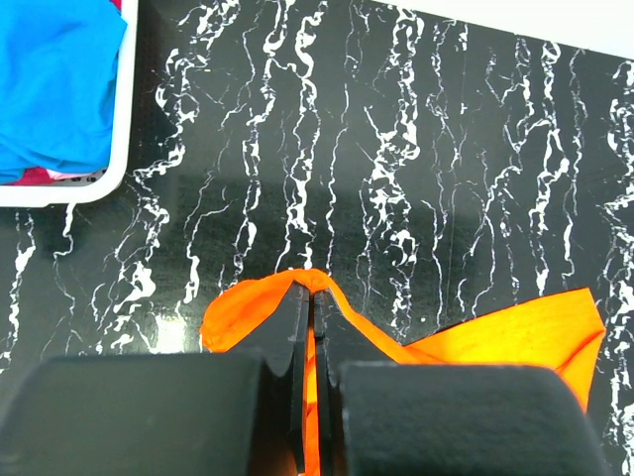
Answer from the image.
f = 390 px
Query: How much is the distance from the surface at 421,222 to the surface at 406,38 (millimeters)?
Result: approx 252 millimeters
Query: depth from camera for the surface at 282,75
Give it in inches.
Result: I'd estimate 18.9 inches.
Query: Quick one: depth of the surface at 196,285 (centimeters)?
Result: I'd say 42.8 centimeters.
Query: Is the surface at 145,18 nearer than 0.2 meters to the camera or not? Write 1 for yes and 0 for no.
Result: 0
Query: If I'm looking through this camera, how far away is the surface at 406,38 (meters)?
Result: It's about 0.513 meters away.
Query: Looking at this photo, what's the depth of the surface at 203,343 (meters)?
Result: Looks like 0.419 meters.
